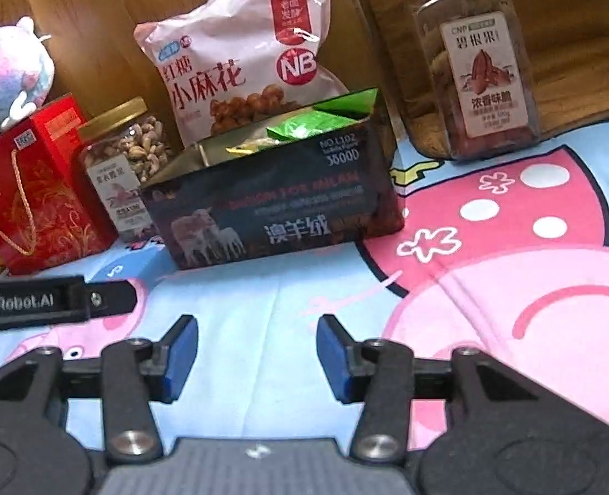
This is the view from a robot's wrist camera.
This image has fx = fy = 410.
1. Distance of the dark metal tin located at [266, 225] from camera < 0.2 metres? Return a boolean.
false
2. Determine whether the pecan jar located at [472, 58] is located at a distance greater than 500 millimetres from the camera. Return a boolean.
false
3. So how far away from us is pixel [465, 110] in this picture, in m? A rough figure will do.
0.32 metres
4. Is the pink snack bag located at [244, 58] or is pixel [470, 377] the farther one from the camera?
the pink snack bag located at [244, 58]
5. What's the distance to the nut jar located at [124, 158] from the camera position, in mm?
417 millimetres
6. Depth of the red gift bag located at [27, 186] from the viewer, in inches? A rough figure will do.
17 inches
